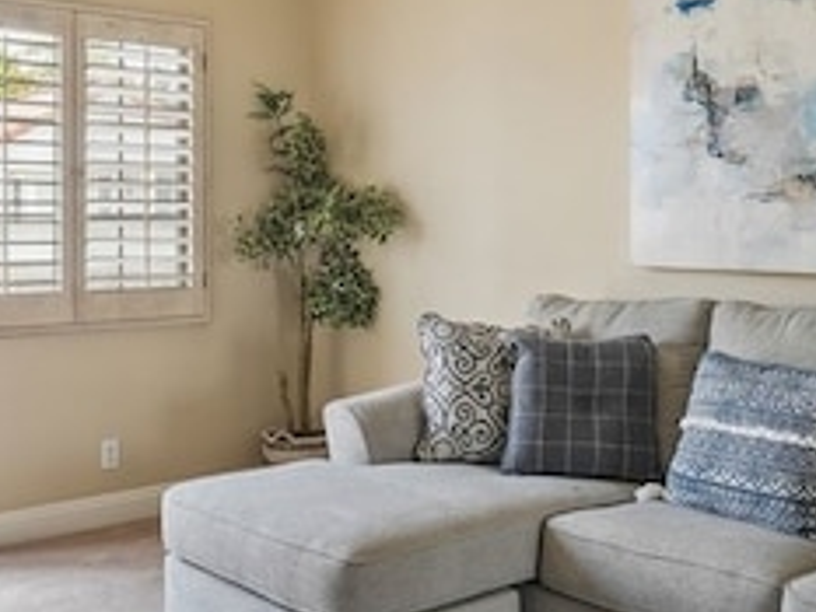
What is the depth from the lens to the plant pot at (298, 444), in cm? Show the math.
Edges: (259, 447), (327, 442)
Actual size across the line of sight ≈ 27.6 cm
Apparent size = sqrt((327 - 259)^2 + (447 - 442)^2) = 68 px
Focal length ≈ 1110 px
Depth = focal length * actual size / apparent size = 1110 * 27.6 / 68 = 450.5 cm
